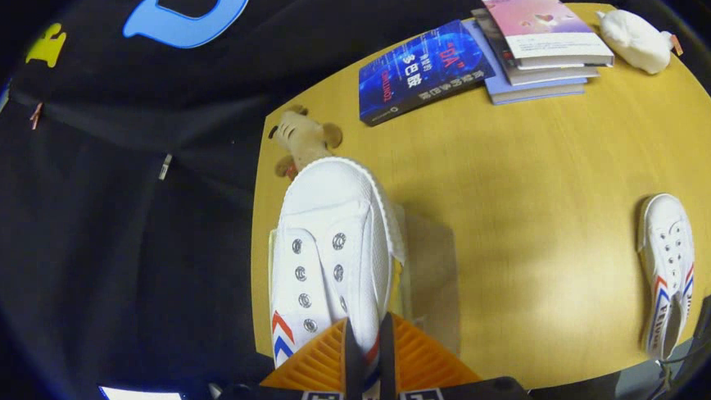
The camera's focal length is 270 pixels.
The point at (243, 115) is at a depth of 0.883 metres.
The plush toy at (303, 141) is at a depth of 0.549 metres.
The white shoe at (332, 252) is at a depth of 0.141 metres.
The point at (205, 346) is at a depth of 0.744 metres.
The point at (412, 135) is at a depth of 0.458 metres.
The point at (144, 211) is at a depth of 0.774 metres.
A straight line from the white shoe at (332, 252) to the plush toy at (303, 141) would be 0.454 metres long.
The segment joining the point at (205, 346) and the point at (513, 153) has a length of 1.136 metres.
